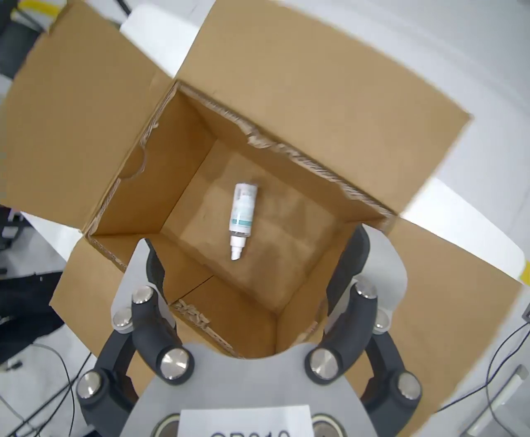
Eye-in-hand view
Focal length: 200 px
[request] In this image, is the white bottle narrower than 2 cm?
[A] Yes
[B] No
[reply] B
[request] What's the end-to-end length of the white bottle?
[A] 13.7 cm
[B] 3.0 cm
[C] 6.4 cm
[reply] A
[request] So which is further, the cardboard box or the white bottle?
[A] the white bottle
[B] the cardboard box
[reply] A
